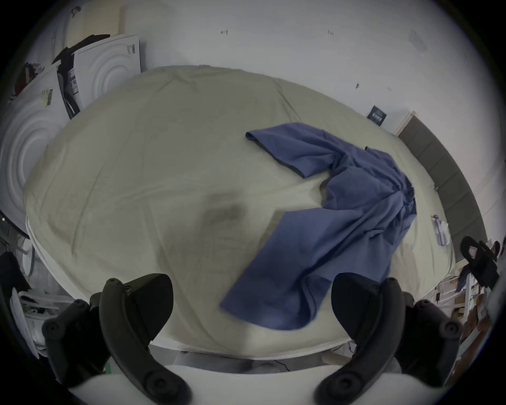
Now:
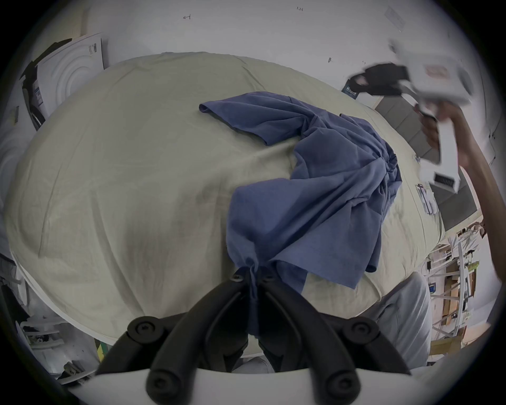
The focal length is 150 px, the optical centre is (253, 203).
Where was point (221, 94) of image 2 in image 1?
[263, 122]
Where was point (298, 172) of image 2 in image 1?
[329, 205]
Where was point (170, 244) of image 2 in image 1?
[222, 255]
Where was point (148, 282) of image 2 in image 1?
[199, 284]
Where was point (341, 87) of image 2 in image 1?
[367, 113]
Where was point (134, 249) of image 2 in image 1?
[188, 255]
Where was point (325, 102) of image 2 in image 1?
[352, 133]
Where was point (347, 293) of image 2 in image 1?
hidden
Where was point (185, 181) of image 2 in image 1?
[237, 203]
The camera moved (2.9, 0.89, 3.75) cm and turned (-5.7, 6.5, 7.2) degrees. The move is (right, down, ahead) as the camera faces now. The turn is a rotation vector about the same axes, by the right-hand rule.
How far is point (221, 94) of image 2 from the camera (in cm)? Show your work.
In image 1: (263, 122)
Lens distortion: too large to triangulate
Depth ≈ 24.5 cm
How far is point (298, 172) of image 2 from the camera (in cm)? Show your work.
In image 1: (329, 205)
Lens distortion: too large to triangulate
Depth ≈ 17.5 cm
